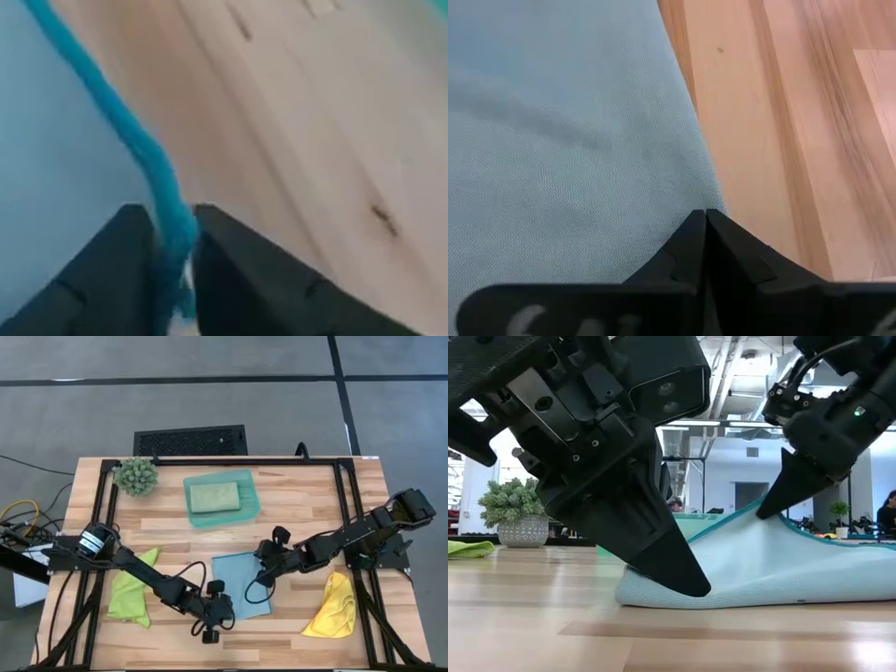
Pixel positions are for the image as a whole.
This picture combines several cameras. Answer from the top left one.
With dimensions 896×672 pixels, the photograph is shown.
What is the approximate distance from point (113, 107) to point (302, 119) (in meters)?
0.060

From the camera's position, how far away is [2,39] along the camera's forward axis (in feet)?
0.582

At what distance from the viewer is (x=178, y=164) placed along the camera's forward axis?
17.7 centimetres

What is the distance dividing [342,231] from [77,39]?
10.0cm

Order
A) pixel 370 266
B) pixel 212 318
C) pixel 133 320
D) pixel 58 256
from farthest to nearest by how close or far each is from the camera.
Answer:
pixel 370 266 > pixel 58 256 > pixel 212 318 > pixel 133 320

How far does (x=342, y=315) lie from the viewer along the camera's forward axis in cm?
7.0

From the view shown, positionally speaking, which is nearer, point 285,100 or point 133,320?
point 133,320

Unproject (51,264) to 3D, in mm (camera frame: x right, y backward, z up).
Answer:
(-47, -157, -26)

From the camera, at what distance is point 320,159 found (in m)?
0.190

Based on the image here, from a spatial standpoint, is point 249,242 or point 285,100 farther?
point 285,100

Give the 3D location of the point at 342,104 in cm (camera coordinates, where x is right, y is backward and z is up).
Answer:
(3.7, -19.9, 2.1)

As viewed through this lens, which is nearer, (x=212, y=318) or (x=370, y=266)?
(x=212, y=318)

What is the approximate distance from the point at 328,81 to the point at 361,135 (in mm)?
21

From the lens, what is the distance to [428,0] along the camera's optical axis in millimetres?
225

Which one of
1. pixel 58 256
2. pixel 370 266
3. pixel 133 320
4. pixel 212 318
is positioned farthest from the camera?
pixel 370 266

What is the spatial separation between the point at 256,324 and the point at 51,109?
0.393 feet

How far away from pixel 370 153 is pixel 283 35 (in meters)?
0.048

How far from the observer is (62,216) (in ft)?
0.531

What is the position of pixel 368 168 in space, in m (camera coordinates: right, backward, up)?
(0.043, -0.193, 0.000)

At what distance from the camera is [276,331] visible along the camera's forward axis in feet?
0.221

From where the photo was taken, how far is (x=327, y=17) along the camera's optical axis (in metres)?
0.212

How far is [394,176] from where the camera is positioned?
19.4 centimetres
